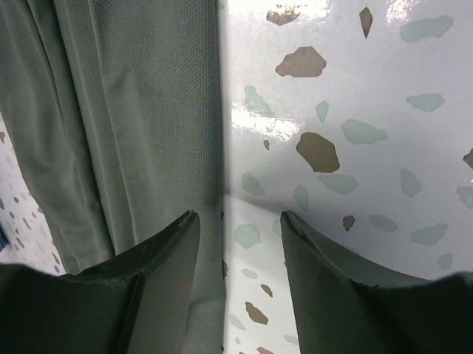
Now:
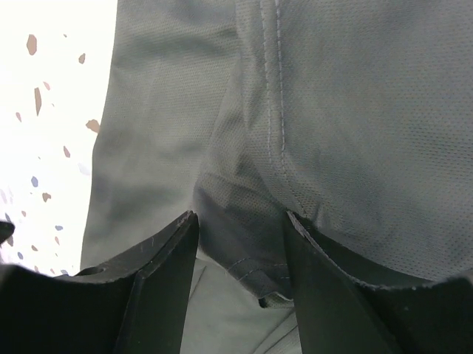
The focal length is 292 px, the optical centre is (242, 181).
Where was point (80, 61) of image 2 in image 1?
out of view
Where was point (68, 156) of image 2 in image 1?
out of view
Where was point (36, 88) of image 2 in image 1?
out of view
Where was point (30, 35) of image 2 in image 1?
out of view
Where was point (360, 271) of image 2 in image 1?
on the gripper
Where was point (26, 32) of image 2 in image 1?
out of view
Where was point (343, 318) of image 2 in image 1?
on the gripper
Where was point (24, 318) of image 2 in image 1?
on the gripper
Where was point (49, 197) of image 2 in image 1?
[4, 135]
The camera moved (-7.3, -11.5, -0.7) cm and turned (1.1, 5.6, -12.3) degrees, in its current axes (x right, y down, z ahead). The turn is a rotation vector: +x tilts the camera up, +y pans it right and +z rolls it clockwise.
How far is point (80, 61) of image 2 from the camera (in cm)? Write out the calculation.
Same point in image 1: out of view, so can't triangulate
Estimated depth ≈ 20.6 cm
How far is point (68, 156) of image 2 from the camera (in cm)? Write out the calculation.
Same point in image 1: out of view, so can't triangulate
Estimated depth ≈ 24.8 cm
